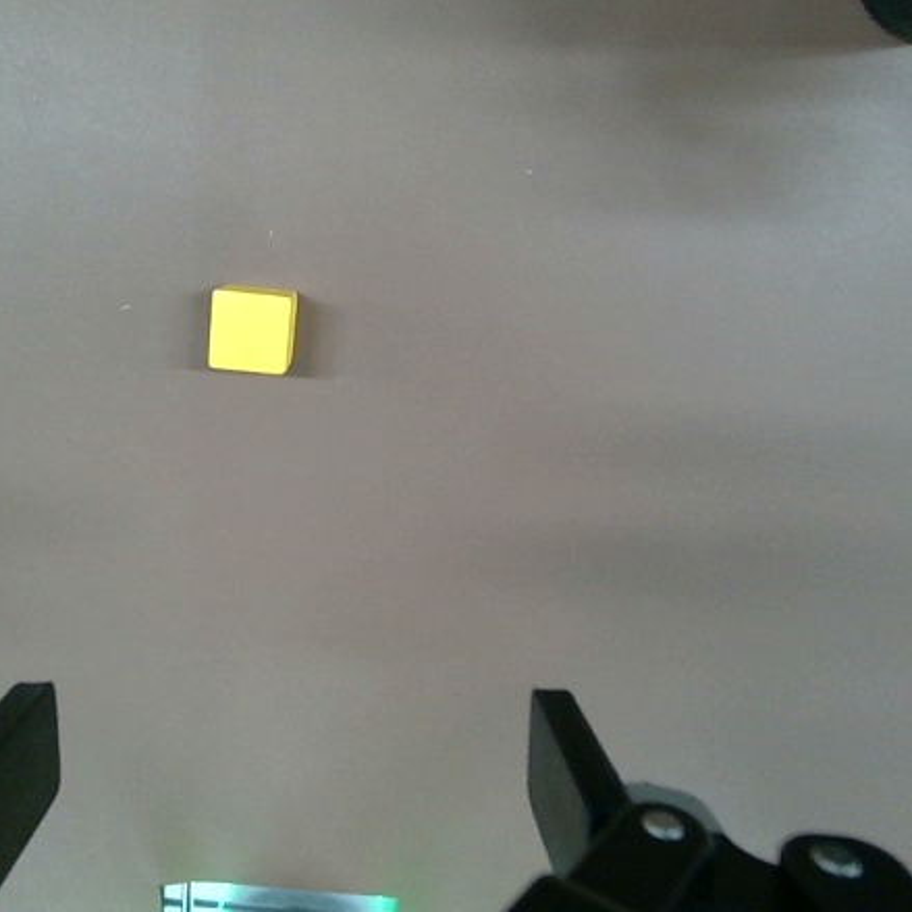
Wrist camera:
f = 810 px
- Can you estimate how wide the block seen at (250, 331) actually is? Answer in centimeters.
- Probably around 6 cm.
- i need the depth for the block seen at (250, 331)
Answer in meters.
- Roughly 0.50 m from the viewpoint.
